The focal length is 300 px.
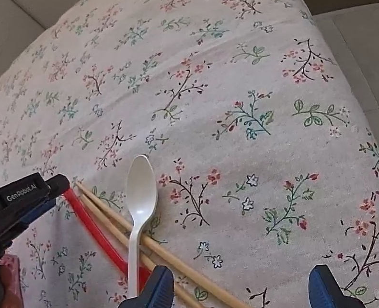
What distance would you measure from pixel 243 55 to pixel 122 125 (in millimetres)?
138

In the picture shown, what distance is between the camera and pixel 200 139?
0.243 m

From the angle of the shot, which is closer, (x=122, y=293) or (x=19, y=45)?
(x=122, y=293)

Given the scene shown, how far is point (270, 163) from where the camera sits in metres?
0.208

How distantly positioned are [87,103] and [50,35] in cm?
26.2

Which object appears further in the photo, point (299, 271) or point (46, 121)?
point (46, 121)

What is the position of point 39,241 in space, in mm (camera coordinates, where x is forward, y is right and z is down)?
(296, -177, 91)

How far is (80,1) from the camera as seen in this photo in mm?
472

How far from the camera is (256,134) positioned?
22.2 cm

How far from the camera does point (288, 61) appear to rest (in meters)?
0.237

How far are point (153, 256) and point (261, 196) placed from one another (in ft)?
0.322

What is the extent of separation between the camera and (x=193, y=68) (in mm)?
283

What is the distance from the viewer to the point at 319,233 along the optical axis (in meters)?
0.175

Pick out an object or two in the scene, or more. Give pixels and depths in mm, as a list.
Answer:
- red spoon (92, 225): 258 mm
- white spoon (140, 209): 235 mm

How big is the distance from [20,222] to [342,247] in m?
0.264

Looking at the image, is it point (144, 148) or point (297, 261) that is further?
point (144, 148)

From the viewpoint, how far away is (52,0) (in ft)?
2.830

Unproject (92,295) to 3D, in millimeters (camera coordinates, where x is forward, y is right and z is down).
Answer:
(238, -95, 124)
